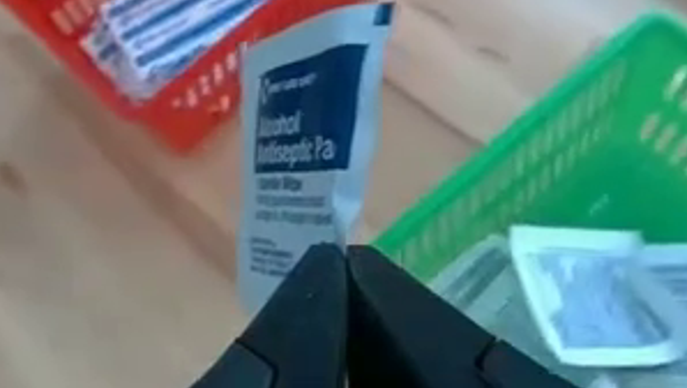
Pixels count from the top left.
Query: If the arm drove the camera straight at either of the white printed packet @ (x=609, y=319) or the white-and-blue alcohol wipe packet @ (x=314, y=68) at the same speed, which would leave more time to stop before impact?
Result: the white printed packet
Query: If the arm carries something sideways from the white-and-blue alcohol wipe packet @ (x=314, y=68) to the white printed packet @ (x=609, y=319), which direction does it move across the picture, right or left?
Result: right
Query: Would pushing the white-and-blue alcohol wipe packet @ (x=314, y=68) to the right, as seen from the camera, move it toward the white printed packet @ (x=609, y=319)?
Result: yes
